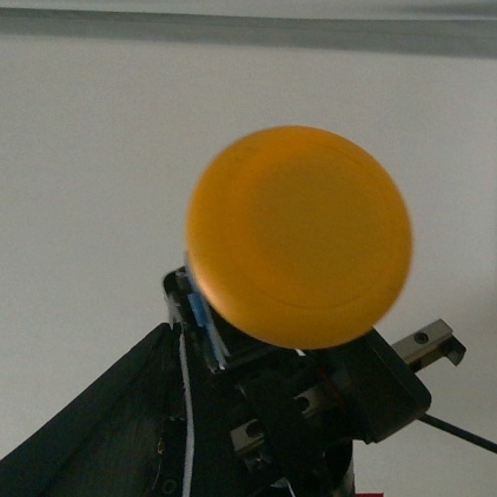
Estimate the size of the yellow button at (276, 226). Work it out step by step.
True size ≈ 3.8 cm
Edges: (196, 186), (400, 288)
Size in pixels = √((400 − 196)² + (288 − 186)²) = 228 px
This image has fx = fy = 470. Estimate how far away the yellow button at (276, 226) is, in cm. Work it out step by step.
Depth = focal length × true size / size in pixels = 470 × 3.8 / 228 = 7.8 cm
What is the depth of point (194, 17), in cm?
80.0
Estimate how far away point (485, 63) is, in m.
0.797
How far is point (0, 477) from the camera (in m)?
0.061
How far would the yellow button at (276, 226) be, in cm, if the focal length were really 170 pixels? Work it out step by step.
Depth = focal length × true size / size in pixels = 170 × 3.8 / 228 = 2.8 cm
